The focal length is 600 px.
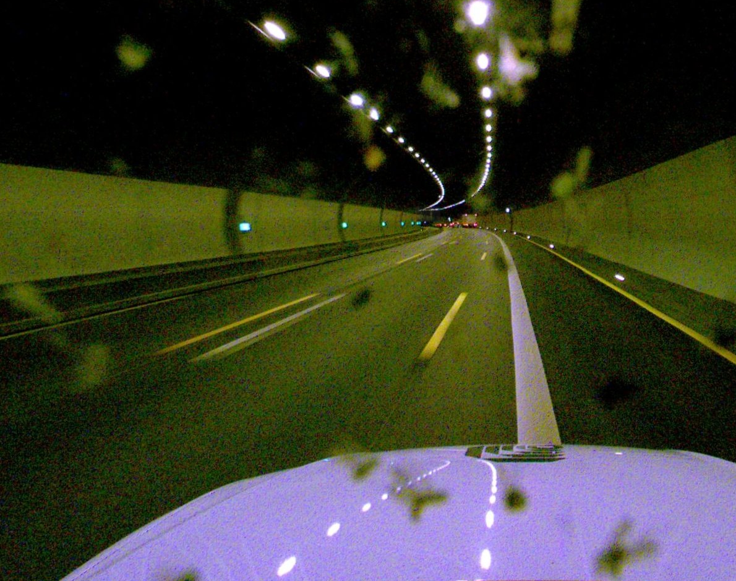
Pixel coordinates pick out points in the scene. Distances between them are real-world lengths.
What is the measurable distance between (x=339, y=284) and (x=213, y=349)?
8066 mm

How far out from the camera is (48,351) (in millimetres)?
8602

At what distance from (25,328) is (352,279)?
850 cm

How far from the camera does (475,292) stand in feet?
43.2

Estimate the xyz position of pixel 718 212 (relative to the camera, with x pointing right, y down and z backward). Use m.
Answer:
(7.00, -1.46, -10.70)

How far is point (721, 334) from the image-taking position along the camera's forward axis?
7.07 meters

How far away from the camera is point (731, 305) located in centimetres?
946

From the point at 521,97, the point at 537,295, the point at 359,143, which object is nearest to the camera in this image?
the point at 537,295

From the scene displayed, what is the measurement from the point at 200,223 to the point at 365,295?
15.4m

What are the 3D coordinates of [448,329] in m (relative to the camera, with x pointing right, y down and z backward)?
(1.22, 0.55, -8.78)

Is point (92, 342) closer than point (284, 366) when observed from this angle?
No

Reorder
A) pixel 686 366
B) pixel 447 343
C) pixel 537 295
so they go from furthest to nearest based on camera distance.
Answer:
pixel 537 295, pixel 447 343, pixel 686 366

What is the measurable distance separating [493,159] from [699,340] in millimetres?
45544

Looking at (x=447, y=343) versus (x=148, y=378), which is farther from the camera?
(x=447, y=343)

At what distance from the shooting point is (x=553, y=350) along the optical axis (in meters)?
6.97

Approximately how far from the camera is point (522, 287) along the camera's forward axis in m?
13.8

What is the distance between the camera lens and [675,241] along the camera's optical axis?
1369 cm

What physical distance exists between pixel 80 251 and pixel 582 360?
17.2 m

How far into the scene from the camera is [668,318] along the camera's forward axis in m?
8.75

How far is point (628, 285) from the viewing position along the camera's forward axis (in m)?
13.0

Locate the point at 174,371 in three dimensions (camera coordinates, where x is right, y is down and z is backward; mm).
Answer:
(-1879, 787, -6996)

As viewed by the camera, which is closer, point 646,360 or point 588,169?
point 646,360

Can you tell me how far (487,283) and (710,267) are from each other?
215 inches
